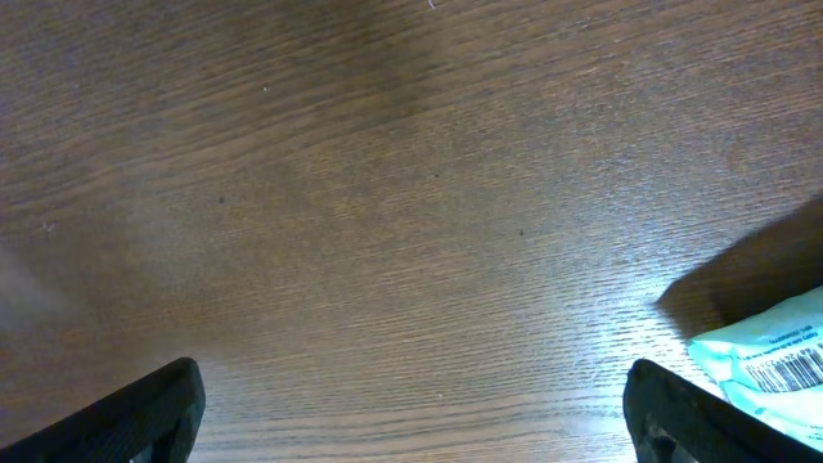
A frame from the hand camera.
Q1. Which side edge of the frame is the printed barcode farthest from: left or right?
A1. left

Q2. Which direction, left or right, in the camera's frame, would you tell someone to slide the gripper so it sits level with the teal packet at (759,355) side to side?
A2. right

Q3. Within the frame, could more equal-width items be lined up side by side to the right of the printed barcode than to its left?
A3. no

